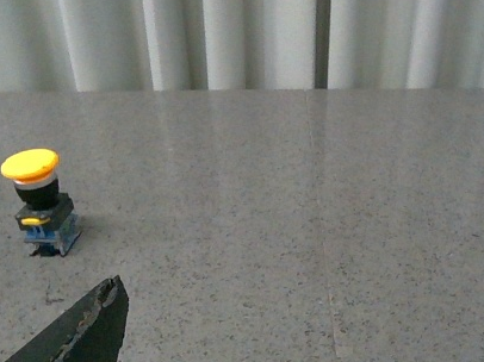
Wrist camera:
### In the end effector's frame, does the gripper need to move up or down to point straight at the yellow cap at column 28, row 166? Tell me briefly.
Go down.

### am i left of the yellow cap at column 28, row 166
Nope.

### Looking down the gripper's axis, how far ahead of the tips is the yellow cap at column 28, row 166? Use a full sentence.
Along the tool axis, the yellow cap at column 28, row 166 sits beyond the tool tip by 220 mm.

